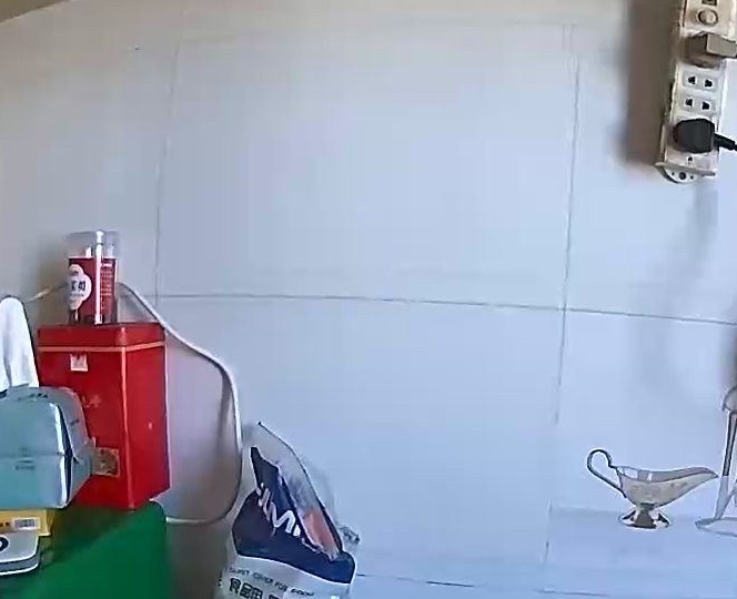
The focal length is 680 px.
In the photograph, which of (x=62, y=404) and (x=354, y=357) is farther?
(x=354, y=357)

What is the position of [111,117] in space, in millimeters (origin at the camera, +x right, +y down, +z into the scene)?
(-307, -223, 750)

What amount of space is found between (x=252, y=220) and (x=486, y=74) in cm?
27.5

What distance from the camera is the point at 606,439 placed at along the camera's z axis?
2.033 ft

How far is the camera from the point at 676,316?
0.601 meters

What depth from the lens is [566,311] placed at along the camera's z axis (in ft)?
2.059

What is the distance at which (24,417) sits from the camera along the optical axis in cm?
55.7

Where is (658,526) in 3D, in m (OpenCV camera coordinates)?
(0.287, 0.222, 0.607)

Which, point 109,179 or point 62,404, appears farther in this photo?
point 109,179

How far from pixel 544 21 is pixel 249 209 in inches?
13.81

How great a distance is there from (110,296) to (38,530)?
25.4 cm

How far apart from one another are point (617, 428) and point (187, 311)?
0.464m

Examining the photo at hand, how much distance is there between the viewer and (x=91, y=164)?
2.481 feet

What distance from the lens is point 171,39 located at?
0.730 meters

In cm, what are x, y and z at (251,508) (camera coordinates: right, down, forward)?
(-11.8, 19.7, 63.4)

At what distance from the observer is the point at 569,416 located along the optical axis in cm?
62.8

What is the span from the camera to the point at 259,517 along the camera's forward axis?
60.7 centimetres

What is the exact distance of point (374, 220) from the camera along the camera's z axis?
673mm

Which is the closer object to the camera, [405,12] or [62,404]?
[62,404]

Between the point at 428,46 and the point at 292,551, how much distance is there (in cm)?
50.1

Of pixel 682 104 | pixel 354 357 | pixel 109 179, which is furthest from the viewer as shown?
pixel 109 179

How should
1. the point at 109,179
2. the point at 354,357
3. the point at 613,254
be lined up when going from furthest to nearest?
the point at 109,179, the point at 354,357, the point at 613,254

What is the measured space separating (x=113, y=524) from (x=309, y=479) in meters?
0.209
